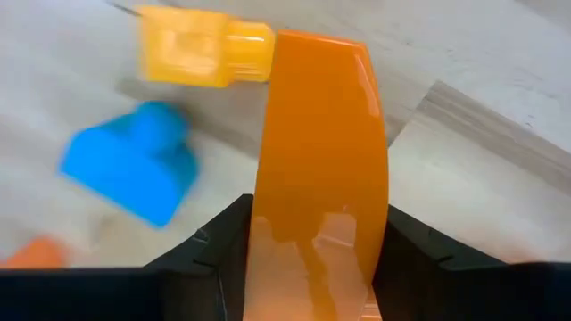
Question: distance the orange block at (319, 209) and the blue block at (129, 157)
Report lengths in cm. Just the number.
Answer: 12.2

Question: Judging by the image, how wide do you think the blue block at (129, 157) is (cm)? Just the number.
Answer: 5.7

Question: What's farther from the viewpoint: the orange block at (319, 209) or the blue block at (129, 157)?
Answer: blue block

